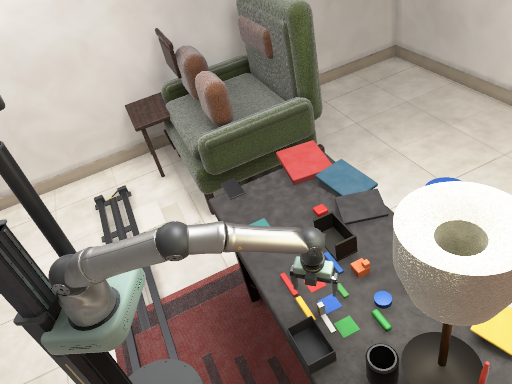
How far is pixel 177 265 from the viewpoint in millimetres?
2690

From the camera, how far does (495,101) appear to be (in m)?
3.398

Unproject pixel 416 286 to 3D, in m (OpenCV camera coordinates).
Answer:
(0.316, 0.186, 0.841)

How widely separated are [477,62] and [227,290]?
2.761 meters

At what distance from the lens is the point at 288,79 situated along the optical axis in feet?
9.160

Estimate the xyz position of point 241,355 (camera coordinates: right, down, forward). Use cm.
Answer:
(-7.1, 80.2, 209.3)

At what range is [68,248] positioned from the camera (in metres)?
1.376

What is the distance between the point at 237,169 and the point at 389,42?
98.06 inches

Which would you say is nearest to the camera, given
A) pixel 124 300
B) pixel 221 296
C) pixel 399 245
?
pixel 399 245

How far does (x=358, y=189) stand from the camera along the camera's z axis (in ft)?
5.857

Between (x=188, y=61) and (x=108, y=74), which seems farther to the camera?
(x=108, y=74)

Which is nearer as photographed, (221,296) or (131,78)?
(221,296)

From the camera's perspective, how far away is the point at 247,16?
302.6 centimetres

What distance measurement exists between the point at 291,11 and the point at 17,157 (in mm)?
2473

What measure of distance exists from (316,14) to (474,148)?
5.993ft

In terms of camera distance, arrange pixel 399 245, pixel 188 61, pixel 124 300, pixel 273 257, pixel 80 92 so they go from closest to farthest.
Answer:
pixel 399 245
pixel 124 300
pixel 273 257
pixel 188 61
pixel 80 92

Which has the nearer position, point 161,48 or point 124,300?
point 124,300

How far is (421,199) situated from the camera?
907 millimetres

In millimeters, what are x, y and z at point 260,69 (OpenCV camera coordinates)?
(34, -926, 3225)

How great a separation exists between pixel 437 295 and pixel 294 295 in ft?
2.275

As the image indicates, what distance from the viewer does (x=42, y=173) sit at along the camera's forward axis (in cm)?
359.8

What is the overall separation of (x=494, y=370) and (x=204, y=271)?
174.3 centimetres

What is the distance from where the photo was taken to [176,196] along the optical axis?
323.8 centimetres
